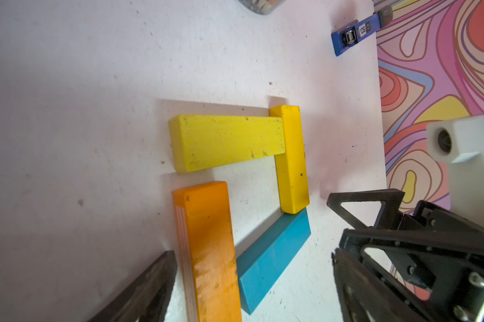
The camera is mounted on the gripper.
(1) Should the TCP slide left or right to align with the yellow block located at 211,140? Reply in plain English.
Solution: Left.
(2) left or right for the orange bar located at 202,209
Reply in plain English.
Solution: Should be left.
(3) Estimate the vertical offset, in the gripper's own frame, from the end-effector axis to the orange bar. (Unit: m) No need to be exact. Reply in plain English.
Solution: I'd say 0.02 meters up.
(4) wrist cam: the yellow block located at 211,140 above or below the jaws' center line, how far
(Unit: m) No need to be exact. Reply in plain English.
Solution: About 0.05 meters up.
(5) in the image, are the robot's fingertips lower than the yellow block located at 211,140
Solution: Yes.
